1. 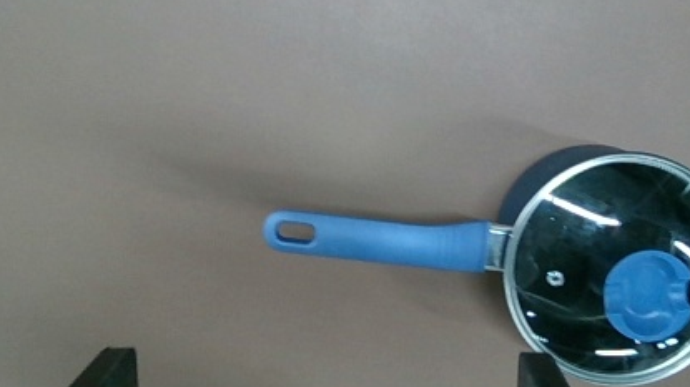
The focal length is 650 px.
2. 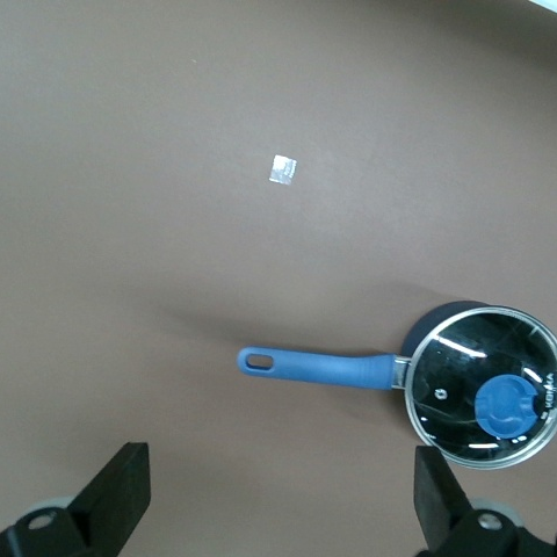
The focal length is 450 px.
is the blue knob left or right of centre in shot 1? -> right
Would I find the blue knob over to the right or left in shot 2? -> right
